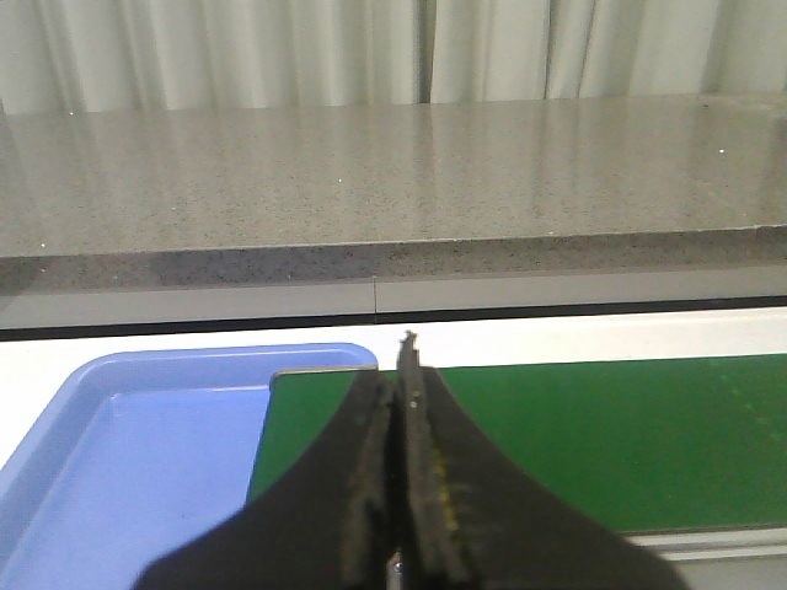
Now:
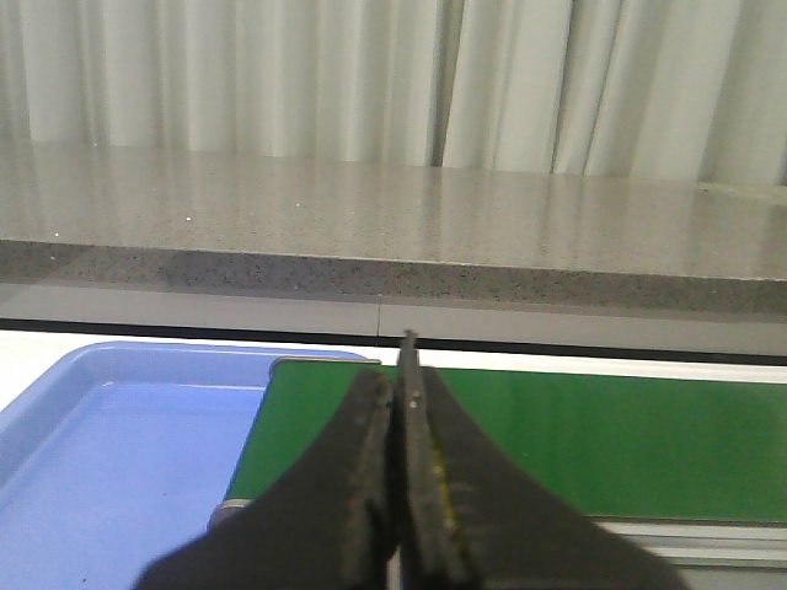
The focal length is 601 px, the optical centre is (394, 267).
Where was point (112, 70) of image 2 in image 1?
[75, 34]
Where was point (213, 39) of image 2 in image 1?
out of view
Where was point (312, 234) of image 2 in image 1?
[301, 213]
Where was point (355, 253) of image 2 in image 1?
[345, 236]
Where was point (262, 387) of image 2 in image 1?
[266, 389]
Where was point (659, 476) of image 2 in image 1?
[651, 479]
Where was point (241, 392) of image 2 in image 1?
[247, 393]
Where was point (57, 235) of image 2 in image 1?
[44, 246]
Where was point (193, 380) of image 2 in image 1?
[199, 384]
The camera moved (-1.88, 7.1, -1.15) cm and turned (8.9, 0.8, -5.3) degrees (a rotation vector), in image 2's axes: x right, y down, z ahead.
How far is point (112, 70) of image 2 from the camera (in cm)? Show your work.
In image 1: (75, 34)
Lens distortion: small
Without the rotation = (75, 34) rotated by (-8.9, -0.8, 5.3) degrees = (98, 108)
Parallax in y = 108 - 70 = 38 px
Pixels from centre = 108 - 267 = -159 px
Depth = (focal length * move down - pixels from centre * move ahead) / parallax = (601 * 7.1 - (-159) * (-1.15)) / 38 = (4267.1 - 182.85) / 38 = 4084.25 / 38 = 107.5 cm
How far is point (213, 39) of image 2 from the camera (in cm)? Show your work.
In image 1: out of view, so can't triangulate
Estimated depth: about 106.6 cm
